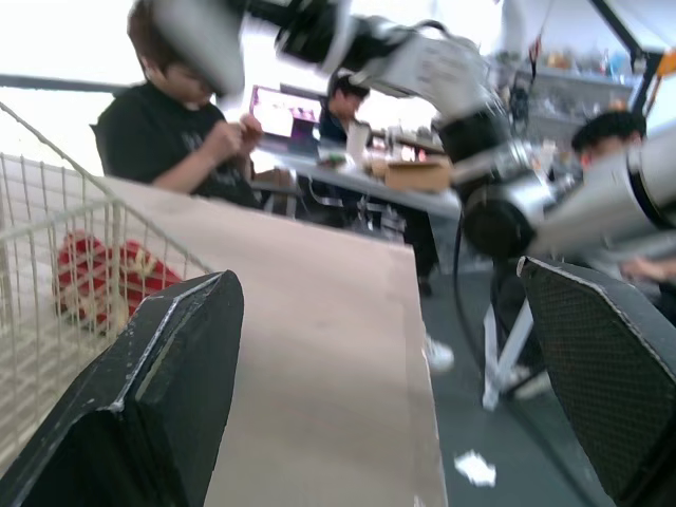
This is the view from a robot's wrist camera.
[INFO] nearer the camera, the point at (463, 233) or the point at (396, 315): The point at (463, 233)
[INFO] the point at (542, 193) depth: 34.1 cm
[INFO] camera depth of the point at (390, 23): 33.4 cm
